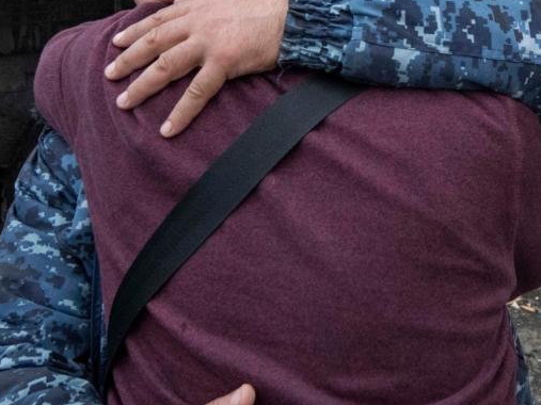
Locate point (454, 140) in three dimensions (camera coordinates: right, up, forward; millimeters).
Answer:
(191, 65, 1114)

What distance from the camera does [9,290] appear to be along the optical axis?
139cm

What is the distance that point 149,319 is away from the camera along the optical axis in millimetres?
1187

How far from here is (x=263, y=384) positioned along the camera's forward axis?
3.66ft

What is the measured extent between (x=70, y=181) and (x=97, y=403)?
287 mm

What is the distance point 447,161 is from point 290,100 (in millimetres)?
174

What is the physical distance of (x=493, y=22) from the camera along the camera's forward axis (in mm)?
1178

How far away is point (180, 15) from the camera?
1201 millimetres

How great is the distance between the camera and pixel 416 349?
1.13 metres

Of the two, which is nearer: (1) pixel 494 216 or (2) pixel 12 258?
(1) pixel 494 216

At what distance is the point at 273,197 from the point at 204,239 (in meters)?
0.09

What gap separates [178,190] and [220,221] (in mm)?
58

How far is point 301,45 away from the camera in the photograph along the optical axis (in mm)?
1127

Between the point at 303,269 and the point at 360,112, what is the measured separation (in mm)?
174

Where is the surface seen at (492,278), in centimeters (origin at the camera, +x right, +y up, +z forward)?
(24, -8, 118)

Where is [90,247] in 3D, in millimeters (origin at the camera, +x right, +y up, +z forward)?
(-231, -58, 1394)

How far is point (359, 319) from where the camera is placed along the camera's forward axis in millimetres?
1095

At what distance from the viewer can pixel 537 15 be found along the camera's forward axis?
1221 millimetres

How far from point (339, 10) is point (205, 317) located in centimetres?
35

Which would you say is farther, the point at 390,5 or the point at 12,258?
the point at 12,258

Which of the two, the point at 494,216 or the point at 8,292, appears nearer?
the point at 494,216
